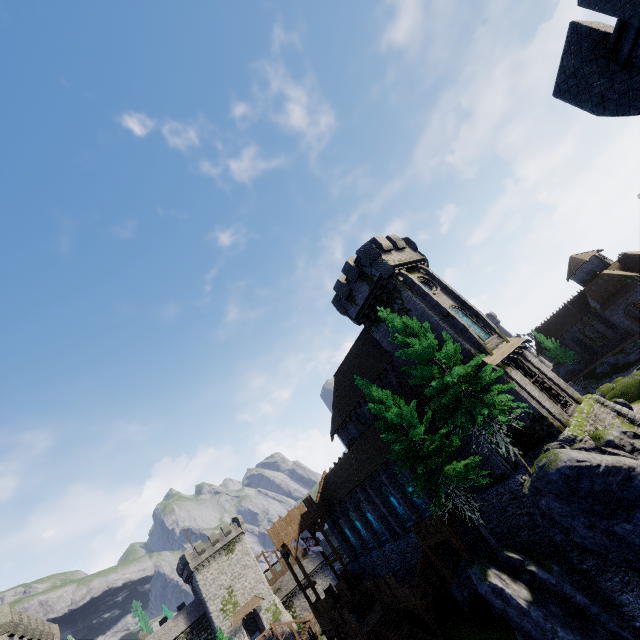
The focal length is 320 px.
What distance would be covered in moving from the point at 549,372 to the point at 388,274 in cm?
1466

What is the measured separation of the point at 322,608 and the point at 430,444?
22.4 m

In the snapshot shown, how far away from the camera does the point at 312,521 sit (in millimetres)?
35062

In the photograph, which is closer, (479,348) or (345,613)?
(479,348)

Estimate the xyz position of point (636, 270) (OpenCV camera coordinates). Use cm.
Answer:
(4587, -717, 4638)

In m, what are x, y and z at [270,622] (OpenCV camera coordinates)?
(-8.26, 50.46, 53.38)

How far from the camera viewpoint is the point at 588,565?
1723cm

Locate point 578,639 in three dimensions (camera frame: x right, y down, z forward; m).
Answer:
(12.87, 15.90, 15.93)

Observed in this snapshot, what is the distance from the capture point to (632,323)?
4578cm

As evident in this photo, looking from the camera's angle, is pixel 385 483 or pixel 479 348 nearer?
pixel 479 348

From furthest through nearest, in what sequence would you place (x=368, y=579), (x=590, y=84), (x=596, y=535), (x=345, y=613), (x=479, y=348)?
(x=368, y=579), (x=345, y=613), (x=479, y=348), (x=596, y=535), (x=590, y=84)

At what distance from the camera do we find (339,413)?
124 ft

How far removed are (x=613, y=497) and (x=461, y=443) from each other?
8.52 m

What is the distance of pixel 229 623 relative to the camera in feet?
170

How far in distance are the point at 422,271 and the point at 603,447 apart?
708 inches

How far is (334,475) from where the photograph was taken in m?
38.0

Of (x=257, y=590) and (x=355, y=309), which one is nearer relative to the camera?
(x=355, y=309)

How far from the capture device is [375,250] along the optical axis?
1096 inches

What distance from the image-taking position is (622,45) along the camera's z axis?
20.6ft

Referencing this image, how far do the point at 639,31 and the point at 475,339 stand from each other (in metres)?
21.0

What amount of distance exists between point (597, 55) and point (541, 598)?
24.1m

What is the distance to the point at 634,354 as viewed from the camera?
4284 cm

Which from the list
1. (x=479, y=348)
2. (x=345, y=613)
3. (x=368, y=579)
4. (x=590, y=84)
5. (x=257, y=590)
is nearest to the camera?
(x=590, y=84)
